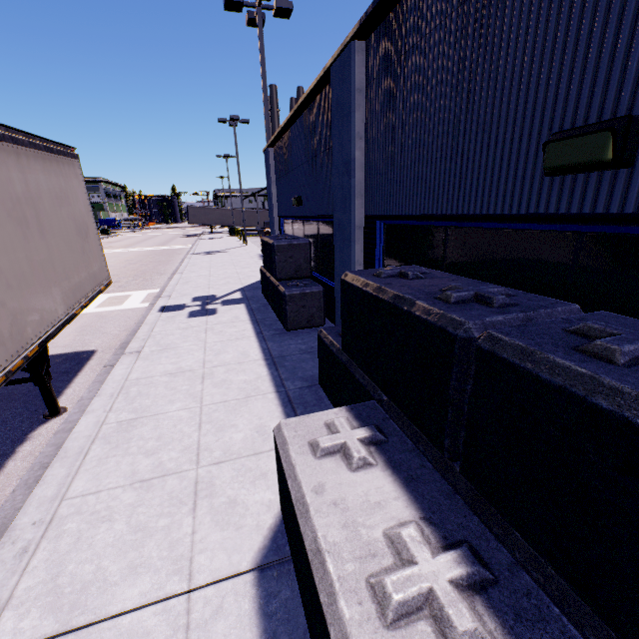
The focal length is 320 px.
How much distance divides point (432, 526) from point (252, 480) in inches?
83.3

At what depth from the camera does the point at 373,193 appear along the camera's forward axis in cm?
503

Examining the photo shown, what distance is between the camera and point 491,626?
1303 mm

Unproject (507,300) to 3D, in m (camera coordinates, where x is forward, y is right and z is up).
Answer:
(2.12, 1.25, 0.13)

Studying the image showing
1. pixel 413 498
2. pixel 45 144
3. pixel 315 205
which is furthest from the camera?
pixel 315 205

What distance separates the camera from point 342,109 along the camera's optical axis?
523 cm

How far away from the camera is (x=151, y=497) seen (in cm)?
314

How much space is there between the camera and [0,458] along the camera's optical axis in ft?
13.5

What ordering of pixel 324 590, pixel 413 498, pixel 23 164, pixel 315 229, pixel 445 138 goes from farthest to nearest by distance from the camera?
pixel 315 229
pixel 23 164
pixel 445 138
pixel 413 498
pixel 324 590

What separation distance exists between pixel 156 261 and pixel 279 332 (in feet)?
62.4

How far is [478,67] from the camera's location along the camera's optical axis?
289 cm

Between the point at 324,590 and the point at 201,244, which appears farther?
the point at 201,244

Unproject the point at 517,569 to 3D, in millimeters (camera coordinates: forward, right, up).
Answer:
(1503, 932, -1177)

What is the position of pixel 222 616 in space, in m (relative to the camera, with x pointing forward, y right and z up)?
(2.20, -0.67, -2.05)

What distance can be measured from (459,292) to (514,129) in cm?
155

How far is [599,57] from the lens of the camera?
202 centimetres

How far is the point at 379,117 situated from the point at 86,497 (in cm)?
582

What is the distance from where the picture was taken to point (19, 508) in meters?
3.30

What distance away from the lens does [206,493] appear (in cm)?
316

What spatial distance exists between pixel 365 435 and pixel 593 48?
2.97 metres

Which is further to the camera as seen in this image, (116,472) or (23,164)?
(23,164)

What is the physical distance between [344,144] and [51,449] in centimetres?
615

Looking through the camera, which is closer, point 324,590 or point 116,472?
point 324,590
